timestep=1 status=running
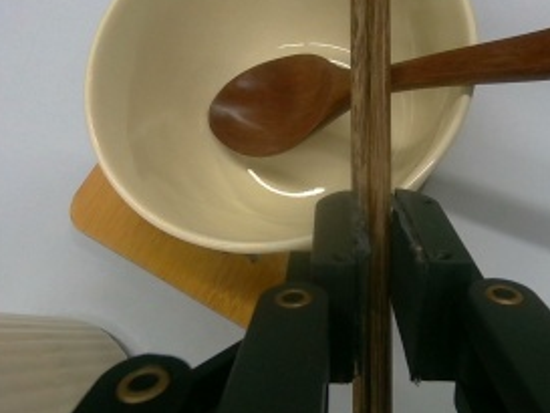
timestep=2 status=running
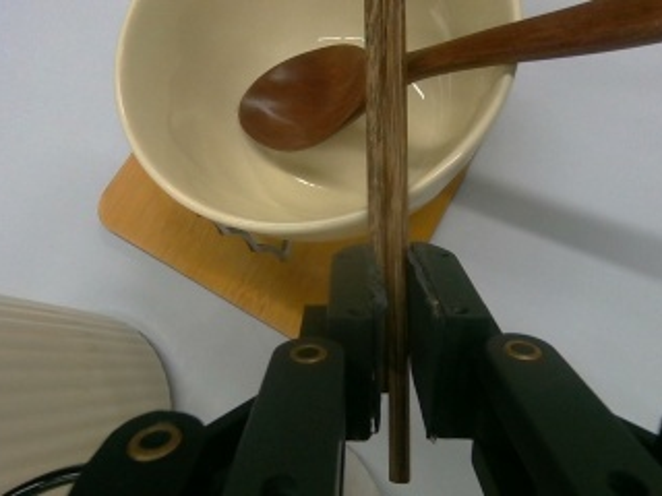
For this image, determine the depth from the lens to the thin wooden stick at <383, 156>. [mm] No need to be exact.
90 mm
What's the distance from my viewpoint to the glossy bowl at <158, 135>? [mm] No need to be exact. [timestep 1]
167 mm
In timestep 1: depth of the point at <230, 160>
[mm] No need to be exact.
188 mm
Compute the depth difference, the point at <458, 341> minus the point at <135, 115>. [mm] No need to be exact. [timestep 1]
-88 mm
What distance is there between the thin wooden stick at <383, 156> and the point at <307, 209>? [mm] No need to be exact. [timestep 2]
93 mm
